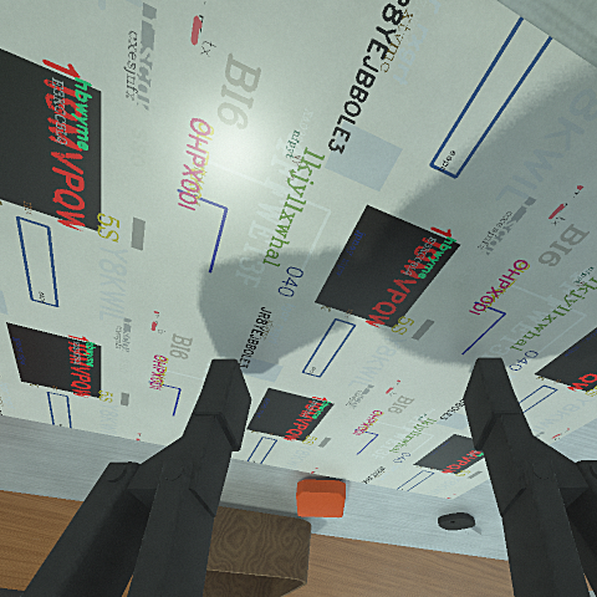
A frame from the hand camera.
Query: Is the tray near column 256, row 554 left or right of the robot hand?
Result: left
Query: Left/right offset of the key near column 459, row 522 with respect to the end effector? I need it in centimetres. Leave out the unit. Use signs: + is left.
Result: -7
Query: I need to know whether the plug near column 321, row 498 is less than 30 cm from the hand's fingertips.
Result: yes
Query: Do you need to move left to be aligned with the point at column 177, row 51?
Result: yes
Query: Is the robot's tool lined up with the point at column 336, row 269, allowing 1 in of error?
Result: no
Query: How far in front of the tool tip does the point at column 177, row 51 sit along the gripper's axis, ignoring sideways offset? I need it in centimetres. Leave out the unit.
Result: 1
